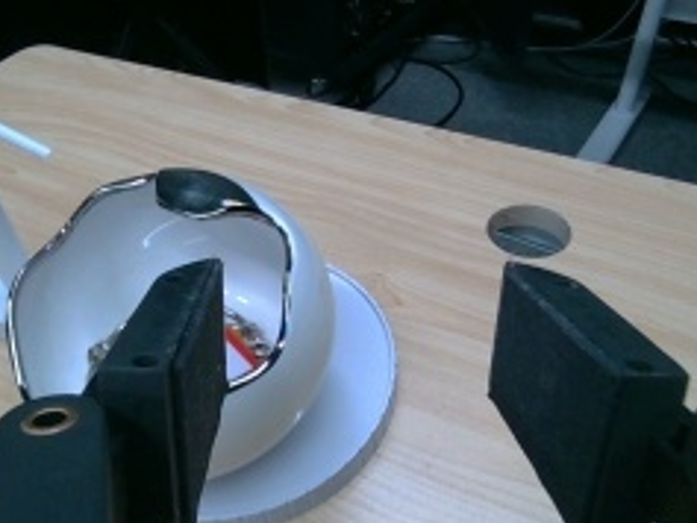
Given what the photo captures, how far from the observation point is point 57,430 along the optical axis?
65 mm

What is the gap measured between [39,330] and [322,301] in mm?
126

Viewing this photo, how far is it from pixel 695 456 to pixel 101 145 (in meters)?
0.51

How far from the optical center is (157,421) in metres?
0.07

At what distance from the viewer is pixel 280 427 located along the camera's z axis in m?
0.25

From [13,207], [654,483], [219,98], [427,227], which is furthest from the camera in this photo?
[219,98]

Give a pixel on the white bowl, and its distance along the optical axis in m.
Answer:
(295, 345), 0.230 m

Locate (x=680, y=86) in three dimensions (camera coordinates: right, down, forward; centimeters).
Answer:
(87.2, -45.9, 175.7)

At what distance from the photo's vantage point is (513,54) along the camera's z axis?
61.65 inches

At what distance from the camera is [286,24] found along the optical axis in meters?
1.64

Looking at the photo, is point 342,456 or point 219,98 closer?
point 342,456

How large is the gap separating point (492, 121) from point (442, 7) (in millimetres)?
511

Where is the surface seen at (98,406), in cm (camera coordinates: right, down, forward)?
(-2.8, 1.6, 6.9)

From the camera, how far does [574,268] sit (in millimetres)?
375

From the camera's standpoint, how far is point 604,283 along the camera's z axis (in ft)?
1.20

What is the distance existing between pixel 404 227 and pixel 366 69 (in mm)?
1461

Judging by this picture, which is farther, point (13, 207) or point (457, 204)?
point (13, 207)

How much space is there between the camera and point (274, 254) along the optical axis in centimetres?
28.9
